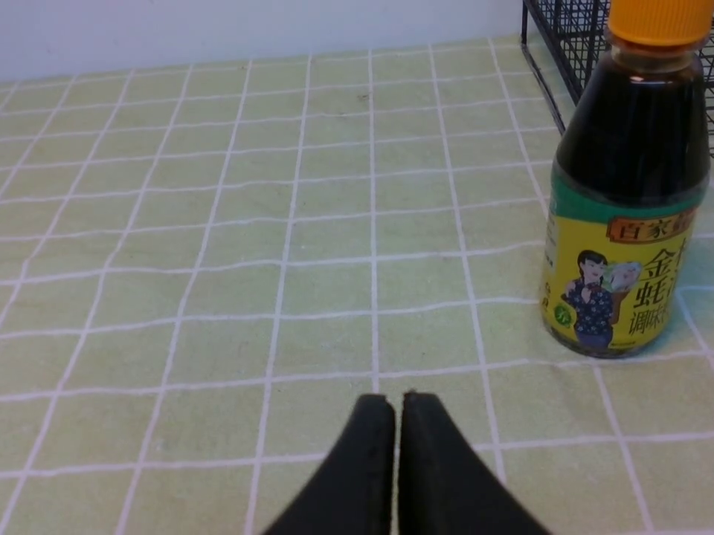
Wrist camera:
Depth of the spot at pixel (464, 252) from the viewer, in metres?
0.358
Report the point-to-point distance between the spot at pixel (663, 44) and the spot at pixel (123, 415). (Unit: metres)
0.256
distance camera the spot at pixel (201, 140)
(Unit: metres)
0.472
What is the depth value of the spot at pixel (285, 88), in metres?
0.521
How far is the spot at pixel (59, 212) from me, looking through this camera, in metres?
0.420
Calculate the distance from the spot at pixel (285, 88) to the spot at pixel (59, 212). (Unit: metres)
0.193
